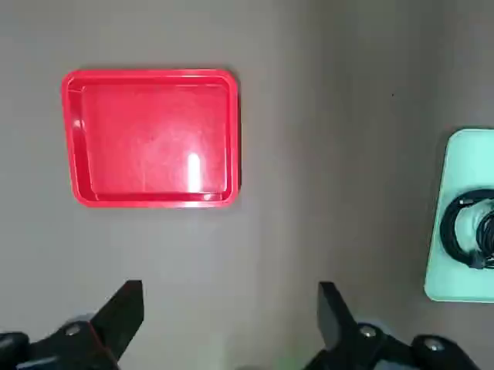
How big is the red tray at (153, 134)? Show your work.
True size: about 33.8 cm
Edges: (66, 139), (237, 137)
Apparent size = sqrt((237 - 66)^2 + (139 - 137)^2) = 171 px
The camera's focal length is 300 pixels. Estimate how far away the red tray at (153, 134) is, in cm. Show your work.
Distance from the camera = focal length * true size / apparent size = 300 * 33.8 / 171 = 59.3 cm
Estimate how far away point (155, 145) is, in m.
0.611
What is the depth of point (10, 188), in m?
0.629
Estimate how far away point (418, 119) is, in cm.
60.1
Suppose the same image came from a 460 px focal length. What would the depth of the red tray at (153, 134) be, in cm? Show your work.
Distance from the camera = focal length * true size / apparent size = 460 * 33.8 / 171 = 90.9 cm
